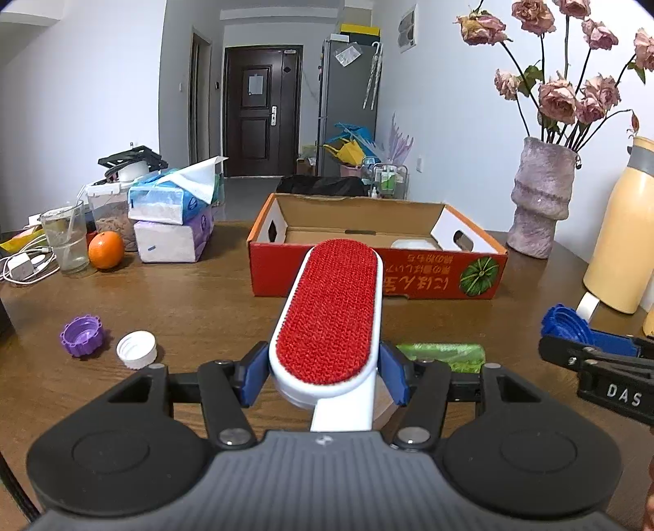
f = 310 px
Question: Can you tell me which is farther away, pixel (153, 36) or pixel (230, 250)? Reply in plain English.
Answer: Of pixel (153, 36) and pixel (230, 250), the one farther from the camera is pixel (153, 36).

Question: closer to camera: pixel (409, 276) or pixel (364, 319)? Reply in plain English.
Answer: Pixel (409, 276) and pixel (364, 319) differ in depth, and the closer of them is pixel (364, 319).

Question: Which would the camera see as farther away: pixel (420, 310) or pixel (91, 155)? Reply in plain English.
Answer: Between pixel (420, 310) and pixel (91, 155), the more distant from the lens is pixel (91, 155).

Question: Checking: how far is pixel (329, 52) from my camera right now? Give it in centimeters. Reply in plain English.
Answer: The camera sees pixel (329, 52) at a depth of 235.7 cm.

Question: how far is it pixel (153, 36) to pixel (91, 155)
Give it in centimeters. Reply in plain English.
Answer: Pixel (153, 36) and pixel (91, 155) are 122.8 cm apart.

